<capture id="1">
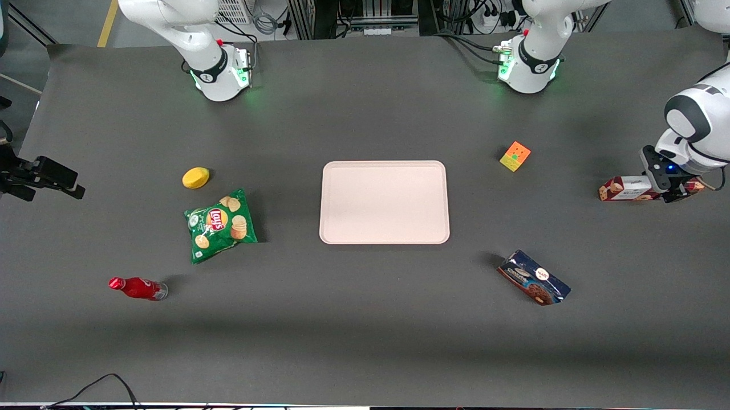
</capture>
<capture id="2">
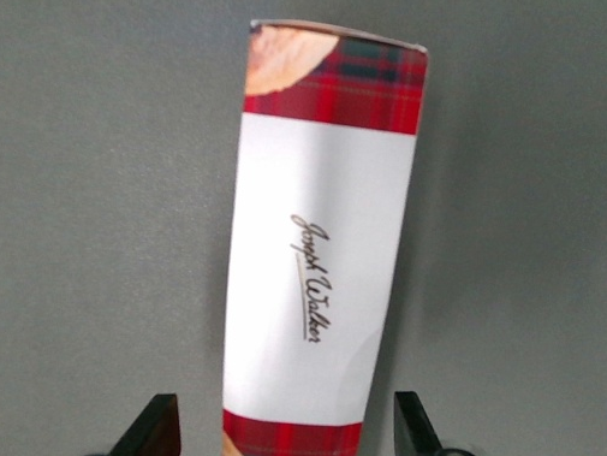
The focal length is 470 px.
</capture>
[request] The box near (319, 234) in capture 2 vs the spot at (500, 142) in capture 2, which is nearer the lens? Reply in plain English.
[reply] The box near (319, 234) in capture 2, by the look of it.
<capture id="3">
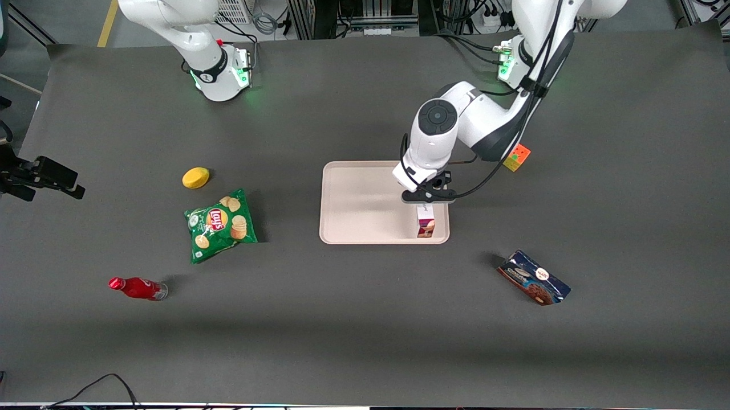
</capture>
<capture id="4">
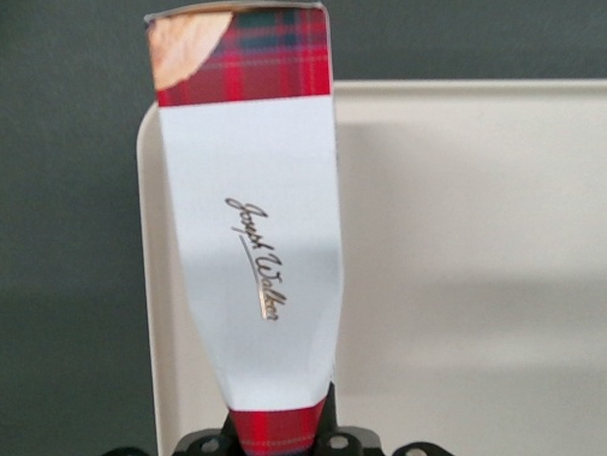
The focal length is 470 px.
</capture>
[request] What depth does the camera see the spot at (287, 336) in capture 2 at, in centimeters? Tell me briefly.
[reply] Looks like 11.9 centimetres.
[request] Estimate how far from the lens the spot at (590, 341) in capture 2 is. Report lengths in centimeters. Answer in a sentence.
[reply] I'd estimate 19.6 centimetres.
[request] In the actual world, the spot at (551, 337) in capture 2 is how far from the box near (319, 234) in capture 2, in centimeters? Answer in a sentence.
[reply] The distance is about 13.8 centimetres.
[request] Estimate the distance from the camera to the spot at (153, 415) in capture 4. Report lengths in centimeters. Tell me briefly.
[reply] Maybe 27.6 centimetres.
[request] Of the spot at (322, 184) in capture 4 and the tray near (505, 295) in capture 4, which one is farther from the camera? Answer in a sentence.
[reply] I think the tray near (505, 295) in capture 4.
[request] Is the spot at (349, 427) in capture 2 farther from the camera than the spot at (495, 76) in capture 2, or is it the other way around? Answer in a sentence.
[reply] The spot at (495, 76) in capture 2 is the farther one.
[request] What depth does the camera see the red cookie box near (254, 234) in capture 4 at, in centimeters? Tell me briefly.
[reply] Maybe 10.2 centimetres.
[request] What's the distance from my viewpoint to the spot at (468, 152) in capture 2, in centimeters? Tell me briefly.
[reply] Roughly 18.2 centimetres from the viewpoint.
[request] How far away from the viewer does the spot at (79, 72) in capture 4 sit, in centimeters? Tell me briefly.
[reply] Roughly 25.7 centimetres from the viewpoint.
